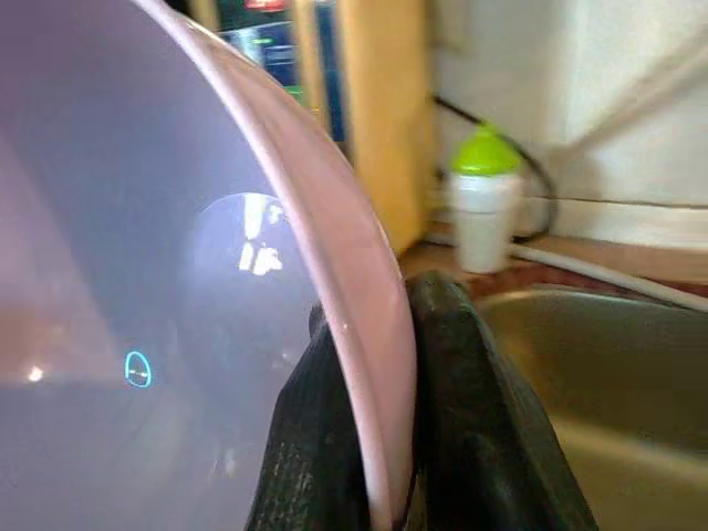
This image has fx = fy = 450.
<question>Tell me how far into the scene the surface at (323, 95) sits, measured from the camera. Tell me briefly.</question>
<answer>The surface at (323, 95) appears at a camera distance of 29.9 cm.</answer>
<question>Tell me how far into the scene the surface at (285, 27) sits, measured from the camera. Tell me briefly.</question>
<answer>The surface at (285, 27) appears at a camera distance of 29.1 cm.</answer>
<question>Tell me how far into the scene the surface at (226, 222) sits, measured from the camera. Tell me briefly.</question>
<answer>The surface at (226, 222) appears at a camera distance of 12.3 cm.</answer>
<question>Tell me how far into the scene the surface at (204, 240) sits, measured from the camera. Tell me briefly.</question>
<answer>The surface at (204, 240) appears at a camera distance of 12.7 cm.</answer>
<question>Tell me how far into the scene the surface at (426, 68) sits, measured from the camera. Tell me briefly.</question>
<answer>The surface at (426, 68) appears at a camera distance of 37.9 cm.</answer>
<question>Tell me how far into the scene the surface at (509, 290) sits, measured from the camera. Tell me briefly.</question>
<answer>The surface at (509, 290) appears at a camera distance of 34.3 cm.</answer>
